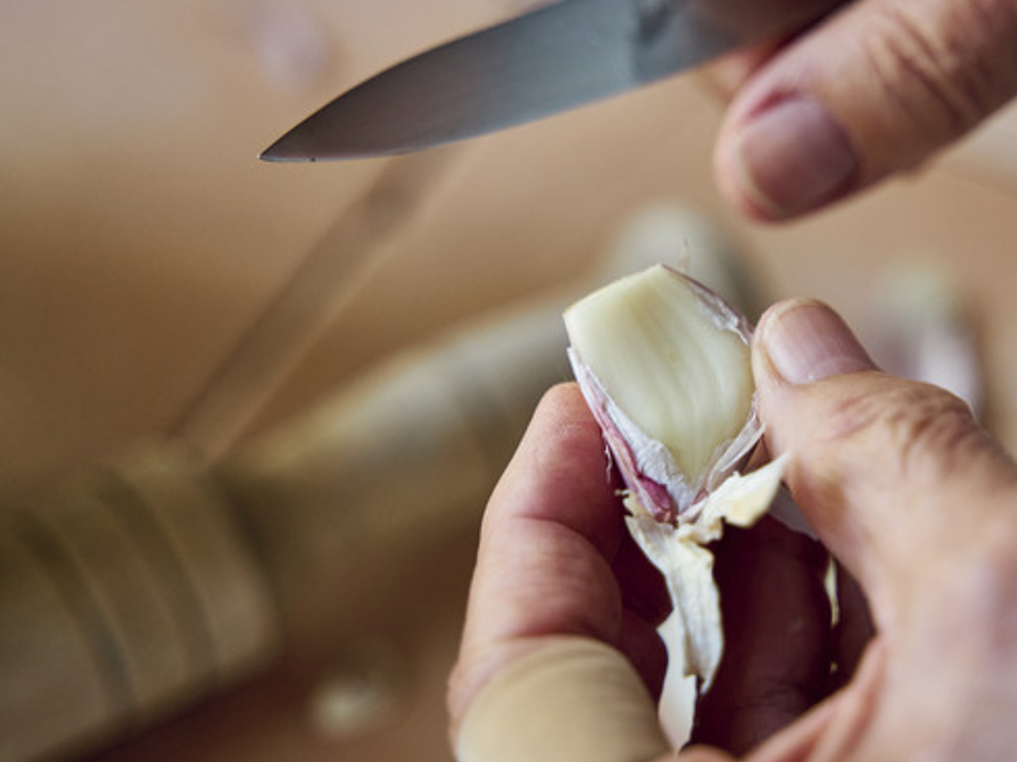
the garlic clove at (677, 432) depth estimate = 20.9 cm
